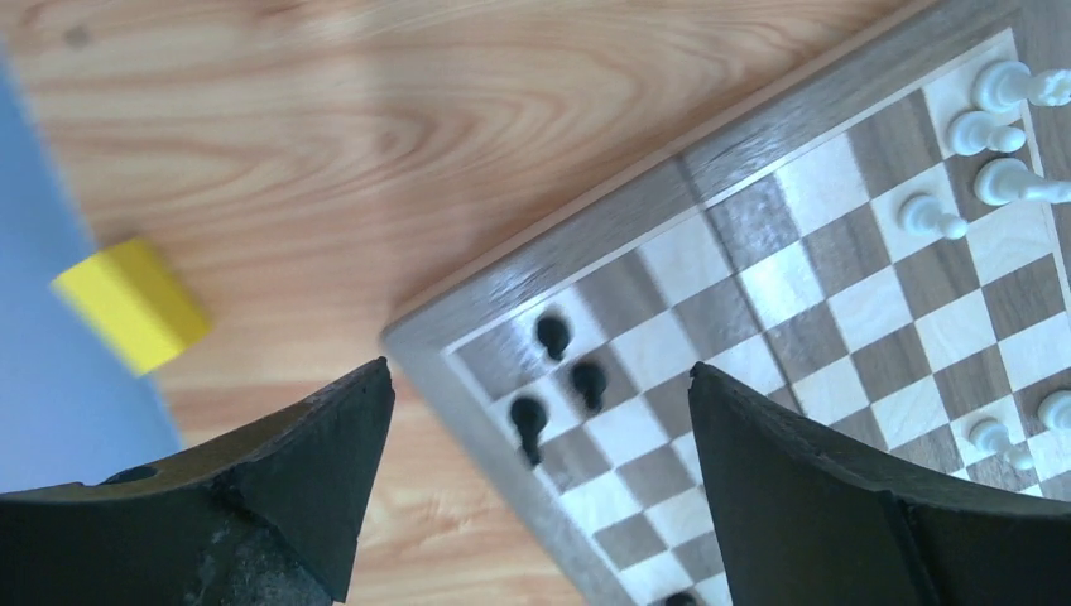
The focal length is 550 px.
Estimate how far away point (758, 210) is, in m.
0.213
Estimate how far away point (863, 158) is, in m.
0.207
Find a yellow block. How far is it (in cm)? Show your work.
Location: (128, 297)
Opposite edges: (93, 255), (174, 356)
Span in pixels = √((174 - 93)² + (356 - 255)²) = 129 px
Real span ≈ 5.0 cm
Distance from the camera = focal length × real span / span in pixels = 550 × 5.0 / 129 = 21.3 cm
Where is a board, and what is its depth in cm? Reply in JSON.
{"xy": [738, 261], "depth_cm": 22.1}
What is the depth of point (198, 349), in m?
0.258
